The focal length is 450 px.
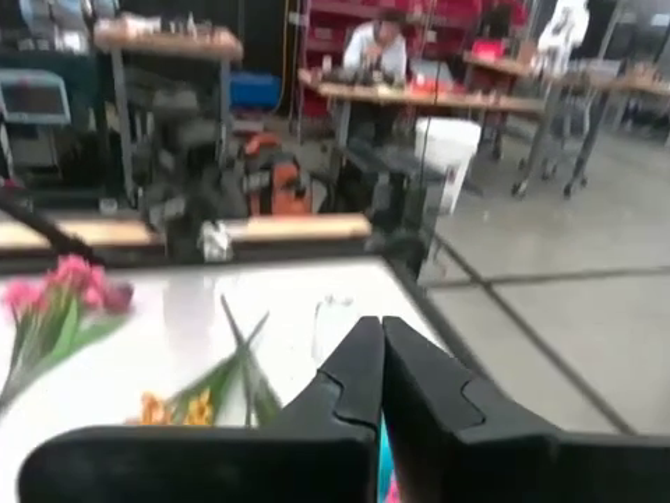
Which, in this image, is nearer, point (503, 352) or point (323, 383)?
point (323, 383)

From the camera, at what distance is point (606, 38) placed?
4.704m

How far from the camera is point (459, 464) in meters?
0.056

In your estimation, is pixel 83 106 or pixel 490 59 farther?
pixel 490 59

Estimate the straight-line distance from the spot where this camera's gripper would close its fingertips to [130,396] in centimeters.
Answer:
50.2

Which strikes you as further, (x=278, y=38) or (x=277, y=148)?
(x=278, y=38)

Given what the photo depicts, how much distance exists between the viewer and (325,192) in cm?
265.9

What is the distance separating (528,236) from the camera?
3.071m

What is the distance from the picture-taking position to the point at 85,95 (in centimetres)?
240.0

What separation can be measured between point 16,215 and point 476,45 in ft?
13.995

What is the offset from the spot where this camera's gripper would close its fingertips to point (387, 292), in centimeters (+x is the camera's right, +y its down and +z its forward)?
(7.8, 5.1, 66.1)

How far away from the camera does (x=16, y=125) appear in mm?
2404

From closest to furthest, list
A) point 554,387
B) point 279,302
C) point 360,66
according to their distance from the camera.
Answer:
point 279,302, point 554,387, point 360,66

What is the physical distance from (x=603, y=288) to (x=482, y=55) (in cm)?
236.4

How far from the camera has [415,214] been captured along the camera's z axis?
2.535 metres

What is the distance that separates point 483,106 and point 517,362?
2071 mm

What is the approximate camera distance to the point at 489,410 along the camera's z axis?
62mm

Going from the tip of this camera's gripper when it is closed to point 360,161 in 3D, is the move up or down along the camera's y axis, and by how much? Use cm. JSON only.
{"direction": "up", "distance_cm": 51.3}

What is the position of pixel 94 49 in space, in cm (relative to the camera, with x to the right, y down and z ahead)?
(-125.0, -104.8, 234.5)

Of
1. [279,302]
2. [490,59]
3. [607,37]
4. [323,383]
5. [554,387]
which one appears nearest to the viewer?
[323,383]

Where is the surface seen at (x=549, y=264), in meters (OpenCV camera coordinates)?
(1.323, 0.082, 2.760)

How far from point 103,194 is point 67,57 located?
78.9 cm

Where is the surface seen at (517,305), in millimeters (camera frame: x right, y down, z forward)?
(947, 279, 2325)

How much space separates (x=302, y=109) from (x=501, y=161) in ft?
6.856

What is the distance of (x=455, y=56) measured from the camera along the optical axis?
3.923 metres

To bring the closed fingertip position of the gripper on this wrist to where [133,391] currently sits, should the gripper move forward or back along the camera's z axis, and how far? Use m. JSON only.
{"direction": "forward", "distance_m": 0.418}

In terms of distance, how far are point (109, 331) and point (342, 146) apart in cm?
222.1
